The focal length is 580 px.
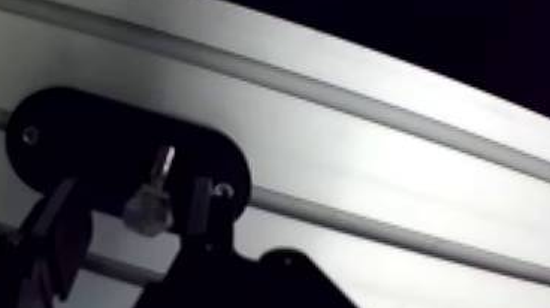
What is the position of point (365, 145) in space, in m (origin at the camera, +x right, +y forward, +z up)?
(0.039, 0.244, 0.003)

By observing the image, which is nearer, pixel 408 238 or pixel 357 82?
pixel 357 82

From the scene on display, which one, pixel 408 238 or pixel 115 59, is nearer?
pixel 115 59

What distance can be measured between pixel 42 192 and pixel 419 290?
0.175 meters

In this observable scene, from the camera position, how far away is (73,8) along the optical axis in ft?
0.727

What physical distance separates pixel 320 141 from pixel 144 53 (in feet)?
0.269

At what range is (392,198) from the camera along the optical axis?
250 millimetres

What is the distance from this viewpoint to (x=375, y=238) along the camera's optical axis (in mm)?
255

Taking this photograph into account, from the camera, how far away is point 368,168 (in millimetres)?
246

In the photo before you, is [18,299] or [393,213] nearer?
[18,299]

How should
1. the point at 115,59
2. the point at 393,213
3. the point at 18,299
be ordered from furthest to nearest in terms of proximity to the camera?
the point at 393,213 → the point at 115,59 → the point at 18,299

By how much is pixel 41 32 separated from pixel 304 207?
0.447 feet

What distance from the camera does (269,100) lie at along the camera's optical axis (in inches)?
9.30

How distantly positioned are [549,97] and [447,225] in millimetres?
78

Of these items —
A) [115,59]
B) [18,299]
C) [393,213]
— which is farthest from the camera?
[393,213]

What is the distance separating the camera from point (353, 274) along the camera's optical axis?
10.02 inches

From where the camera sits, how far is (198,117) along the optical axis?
0.235 m

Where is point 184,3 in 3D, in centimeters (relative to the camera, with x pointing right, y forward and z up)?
(-3.6, 22.6, 6.1)

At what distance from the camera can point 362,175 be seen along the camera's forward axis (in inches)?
9.70

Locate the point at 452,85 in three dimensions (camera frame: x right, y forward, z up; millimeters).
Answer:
(78, 244, 30)

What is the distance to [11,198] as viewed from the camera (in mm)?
232

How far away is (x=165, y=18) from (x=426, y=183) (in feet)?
0.437

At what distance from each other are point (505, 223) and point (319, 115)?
4.19 inches
